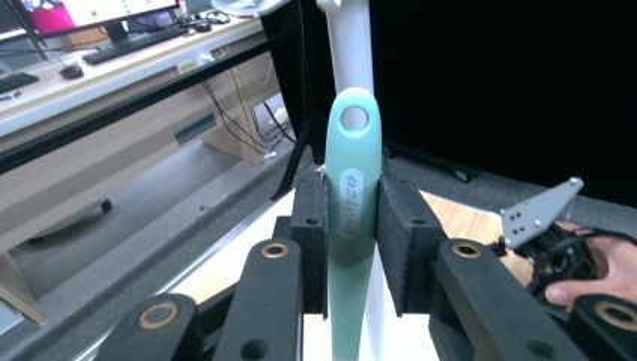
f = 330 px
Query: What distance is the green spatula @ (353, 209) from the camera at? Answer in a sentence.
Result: I'd estimate 10.3 centimetres.
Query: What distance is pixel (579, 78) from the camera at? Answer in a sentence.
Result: I'd estimate 104.3 centimetres.
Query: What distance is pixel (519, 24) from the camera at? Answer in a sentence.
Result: I'd estimate 104.5 centimetres.
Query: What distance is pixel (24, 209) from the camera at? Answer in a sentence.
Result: I'd estimate 113.3 centimetres.
